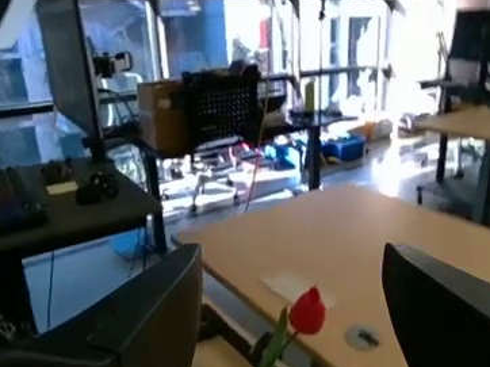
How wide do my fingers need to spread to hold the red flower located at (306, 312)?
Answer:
approx. 3.6 centimetres
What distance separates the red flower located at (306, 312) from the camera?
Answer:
approx. 44.8 centimetres
